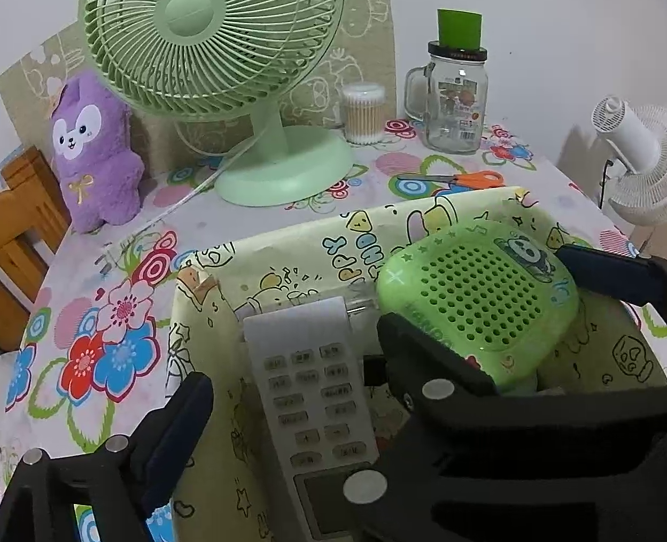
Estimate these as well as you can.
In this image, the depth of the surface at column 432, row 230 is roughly 6.6 inches.
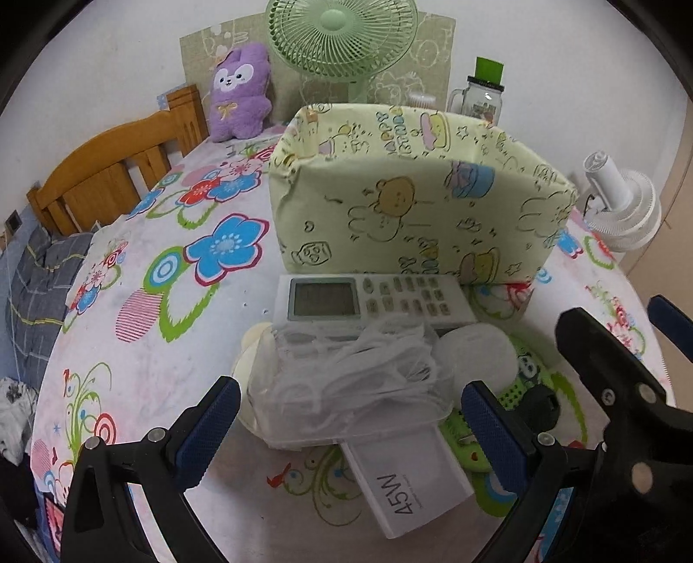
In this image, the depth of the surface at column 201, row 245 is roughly 8.9 inches.
